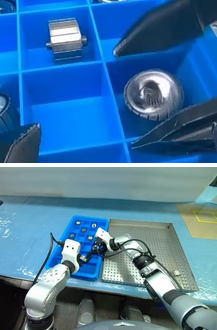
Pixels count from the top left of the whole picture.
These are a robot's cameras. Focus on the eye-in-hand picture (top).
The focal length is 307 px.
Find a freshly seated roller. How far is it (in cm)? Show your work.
Position in the image: (152, 94)
Edges: (123, 95), (182, 95)
Size in the image = 182 - 123 = 59 px
Real size: about 3.5 cm
Depth = focal length * real size / size in the image = 307 * 3.5 / 59 = 18.2 cm
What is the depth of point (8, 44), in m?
0.23
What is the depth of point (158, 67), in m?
0.20
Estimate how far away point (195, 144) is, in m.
0.14
